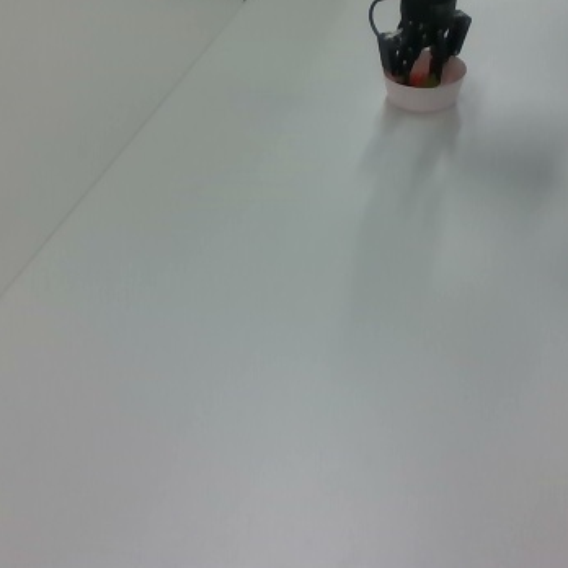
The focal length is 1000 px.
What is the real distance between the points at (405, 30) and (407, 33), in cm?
0.5
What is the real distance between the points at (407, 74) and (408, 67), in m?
0.010
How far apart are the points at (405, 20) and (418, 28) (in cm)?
2.4
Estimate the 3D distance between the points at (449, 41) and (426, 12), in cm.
12.1
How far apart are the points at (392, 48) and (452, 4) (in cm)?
9.7
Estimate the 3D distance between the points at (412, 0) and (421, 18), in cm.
2.8
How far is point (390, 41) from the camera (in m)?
1.344
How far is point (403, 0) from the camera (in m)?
1.334
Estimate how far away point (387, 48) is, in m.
1.353
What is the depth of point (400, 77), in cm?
140.1
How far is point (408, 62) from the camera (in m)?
1.383
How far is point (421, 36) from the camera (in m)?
1.355
